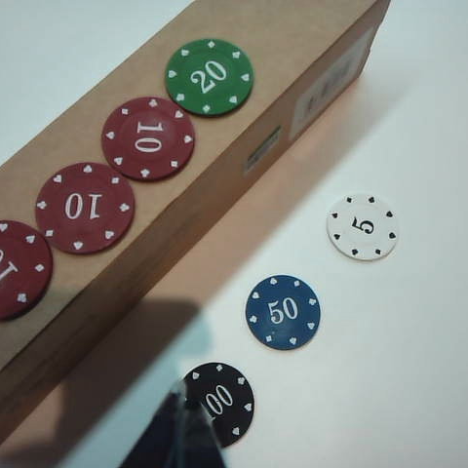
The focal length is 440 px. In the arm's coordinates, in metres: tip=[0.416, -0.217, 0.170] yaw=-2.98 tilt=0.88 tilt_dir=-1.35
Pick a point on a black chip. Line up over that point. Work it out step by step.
Black chip: at (219, 403)
Where the gripper would land: (222, 409)
Offset right in the picture ≈ -0.002 m
Offset up in the picture ≈ 0.002 m
Picture right, in the arm's axes = (cos(yaw), sin(yaw)) = (cos(-2.98), sin(-2.98)) = (-0.987, -0.161)
Picture up, in the arm's axes = (-sin(yaw), cos(yaw)) = (0.161, -0.987)
Move = offset right × picture right + offset up × picture up = -0.002 × (-0.987, -0.161) + 0.002 × (0.161, -0.987) = (0.002, -0.002) m
Goal = tip + move = (0.416, -0.217) + (0.002, -0.002) = (0.418, -0.219) m
Length of the move = √(0.002² + (-0.002)²) = 0.003 m
Lined up before moving (within 0.02 m)? 0.003 < 0.02, so yes
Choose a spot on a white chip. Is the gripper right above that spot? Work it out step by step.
White chip: at (363, 226)
Where the gripper would land: (222, 409)
Offset right in the picture ≈ 0.075 m
Offset up in the picture ≈ 0.095 m
Picture right, in the arm's axes = (cos(yaw), sin(yaw)) = (cos(-2.98), sin(-2.98)) = (-0.987, -0.161)
Picture up, in the arm's axes = (-sin(yaw), cos(yaw)) = (0.161, -0.987)
Move = offset right × picture right + offset up × picture up = 0.075 × (-0.987, -0.161) + 0.095 × (0.161, -0.987) = (-0.059, -0.106) m
Goal = tip + move = (0.416, -0.217) + (-0.059, -0.106) = (0.357, -0.323) m
Length of the move = √((-0.059)² + (-0.106)²) = 0.121 m
Lined up (within 0.02 m)? 0.121 ≥ 0.02, so no
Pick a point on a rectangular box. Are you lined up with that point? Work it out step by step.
Rectangular box: at (160, 226)
Where the gripper would land: (222, 409)
Offset right in the picture ≈ -0.023 m
Offset up in the picture ≈ 0.071 m
Picture right, in the arm's axes = (cos(yaw), sin(yaw)) = (cos(-2.98), sin(-2.98)) = (-0.987, -0.161)
Picture up, in the arm's axes = (-sin(yaw), cos(yaw)) = (0.161, -0.987)
Move = offset right × picture right + offset up × picture up = -0.023 × (-0.987, -0.161) + 0.071 × (0.161, -0.987) = (0.034, -0.066) m
Goal = tip + move = (0.416, -0.217) + (0.034, -0.066) = (0.450, -0.283) m
Length of the move = √(0.034² + (-0.066)²) = 0.074 m
Lined up (within 0.02 m)? 0.074 ≥ 0.02, so no
